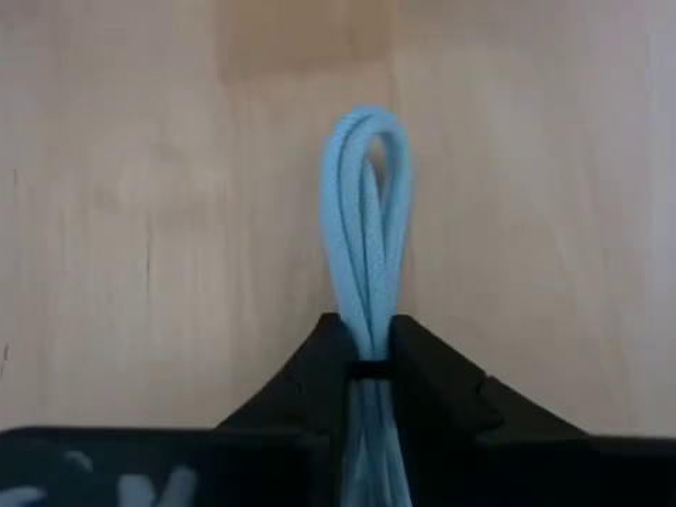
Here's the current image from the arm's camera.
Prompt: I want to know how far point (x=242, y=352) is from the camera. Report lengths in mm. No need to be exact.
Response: about 108 mm

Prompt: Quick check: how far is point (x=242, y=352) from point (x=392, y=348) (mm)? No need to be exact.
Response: about 38 mm

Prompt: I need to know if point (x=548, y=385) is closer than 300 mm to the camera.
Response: yes

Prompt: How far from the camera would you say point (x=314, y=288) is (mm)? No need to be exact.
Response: about 111 mm

